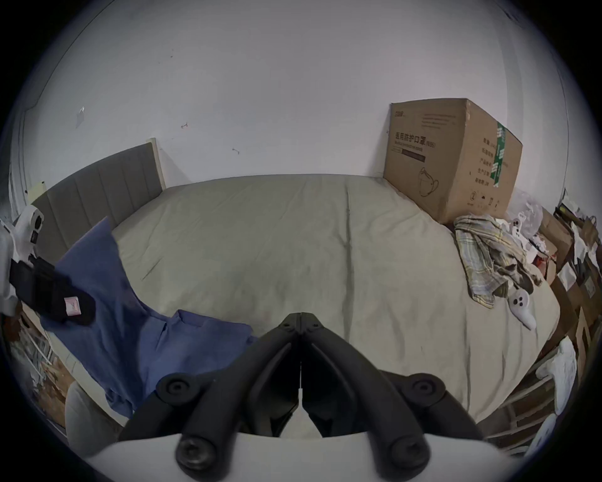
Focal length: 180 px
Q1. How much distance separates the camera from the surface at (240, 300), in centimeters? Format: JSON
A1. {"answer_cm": 29.9}

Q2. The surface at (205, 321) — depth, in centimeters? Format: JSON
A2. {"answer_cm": 24.2}

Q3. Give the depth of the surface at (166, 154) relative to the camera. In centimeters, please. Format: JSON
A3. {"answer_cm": 87.4}

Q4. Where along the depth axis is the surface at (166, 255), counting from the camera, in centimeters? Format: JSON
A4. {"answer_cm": 39.6}

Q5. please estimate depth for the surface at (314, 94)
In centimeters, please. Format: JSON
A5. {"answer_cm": 75.9}

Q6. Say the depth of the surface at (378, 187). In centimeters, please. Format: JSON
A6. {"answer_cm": 83.4}

